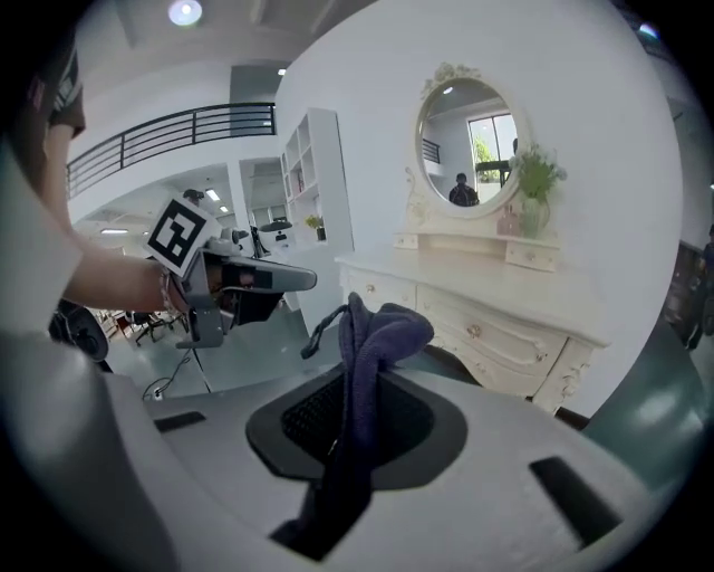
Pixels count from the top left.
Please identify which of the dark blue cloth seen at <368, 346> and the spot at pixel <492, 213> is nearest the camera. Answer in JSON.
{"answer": "dark blue cloth seen at <368, 346>"}
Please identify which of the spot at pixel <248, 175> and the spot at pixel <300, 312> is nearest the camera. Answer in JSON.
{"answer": "spot at pixel <300, 312>"}
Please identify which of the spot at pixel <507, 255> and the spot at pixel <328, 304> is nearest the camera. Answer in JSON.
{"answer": "spot at pixel <507, 255>"}
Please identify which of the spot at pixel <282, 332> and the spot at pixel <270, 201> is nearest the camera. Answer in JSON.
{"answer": "spot at pixel <282, 332>"}
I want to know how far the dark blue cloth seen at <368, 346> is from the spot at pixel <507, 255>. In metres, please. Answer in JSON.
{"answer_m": 0.64}
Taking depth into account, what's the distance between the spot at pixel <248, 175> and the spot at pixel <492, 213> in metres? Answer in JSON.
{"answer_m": 4.47}
